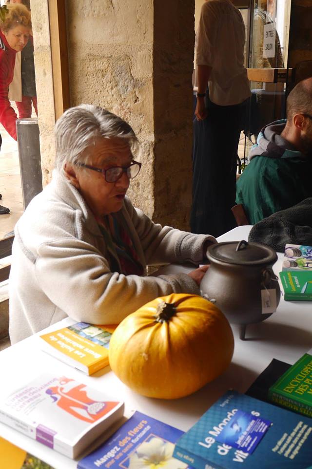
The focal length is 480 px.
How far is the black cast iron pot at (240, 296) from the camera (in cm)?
108.0
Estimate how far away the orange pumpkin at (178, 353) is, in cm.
89.8
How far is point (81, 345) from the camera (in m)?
1.056
